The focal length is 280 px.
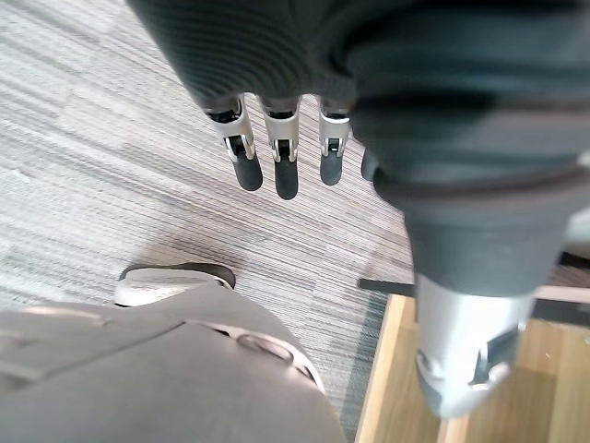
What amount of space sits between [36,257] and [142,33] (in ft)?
1.439

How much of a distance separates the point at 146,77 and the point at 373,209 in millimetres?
546

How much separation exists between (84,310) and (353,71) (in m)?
0.154

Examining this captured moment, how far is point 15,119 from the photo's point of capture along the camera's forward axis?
441mm

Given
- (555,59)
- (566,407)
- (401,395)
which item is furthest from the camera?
(401,395)

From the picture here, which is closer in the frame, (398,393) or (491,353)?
(491,353)

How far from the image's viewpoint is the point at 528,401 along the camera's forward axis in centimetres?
36.9

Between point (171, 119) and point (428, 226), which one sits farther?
point (171, 119)

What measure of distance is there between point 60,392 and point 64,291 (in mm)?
502

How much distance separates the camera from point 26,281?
1.416ft

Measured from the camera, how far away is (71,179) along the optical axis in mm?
464

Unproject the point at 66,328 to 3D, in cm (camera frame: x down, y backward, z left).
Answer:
(3.7, -10.5, 8.9)

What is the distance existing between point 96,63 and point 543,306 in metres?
0.761

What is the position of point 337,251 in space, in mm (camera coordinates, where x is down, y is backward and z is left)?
(49, -637, -80)

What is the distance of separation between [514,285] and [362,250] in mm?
608

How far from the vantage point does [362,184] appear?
2.217ft

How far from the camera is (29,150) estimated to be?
44.6 centimetres

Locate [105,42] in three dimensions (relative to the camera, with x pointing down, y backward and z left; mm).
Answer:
(-336, -498, 355)

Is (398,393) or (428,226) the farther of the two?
(398,393)

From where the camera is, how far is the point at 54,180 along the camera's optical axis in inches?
17.93

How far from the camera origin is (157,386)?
84mm

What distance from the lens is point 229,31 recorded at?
65 mm

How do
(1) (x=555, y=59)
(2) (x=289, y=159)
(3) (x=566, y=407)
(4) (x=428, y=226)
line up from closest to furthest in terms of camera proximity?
(1) (x=555, y=59)
(4) (x=428, y=226)
(2) (x=289, y=159)
(3) (x=566, y=407)
